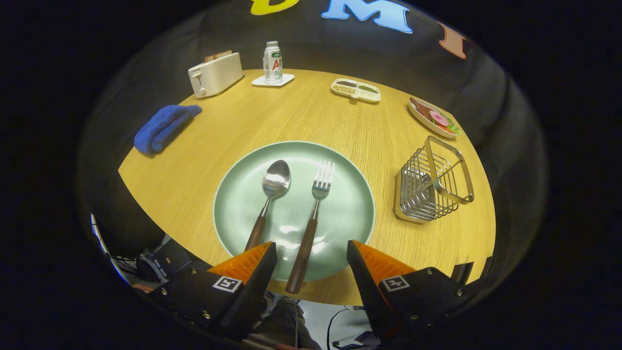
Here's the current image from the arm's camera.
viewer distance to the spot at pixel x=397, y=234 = 19.8cm.
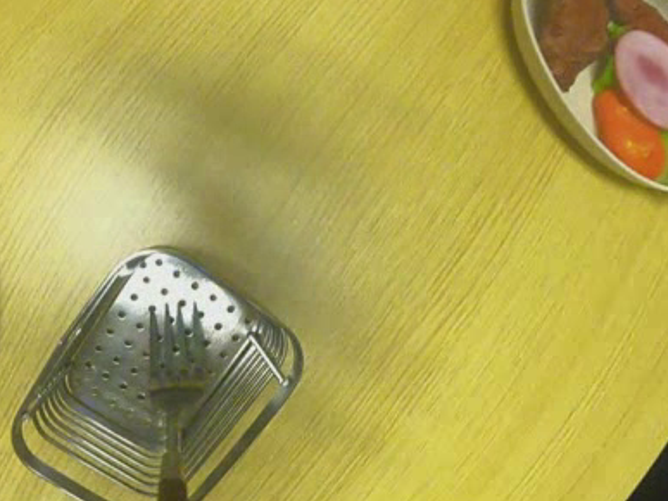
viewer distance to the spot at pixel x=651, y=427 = 34.3cm.
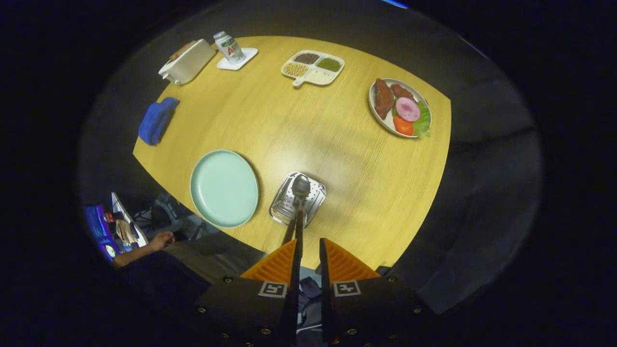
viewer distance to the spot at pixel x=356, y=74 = 33.5cm.
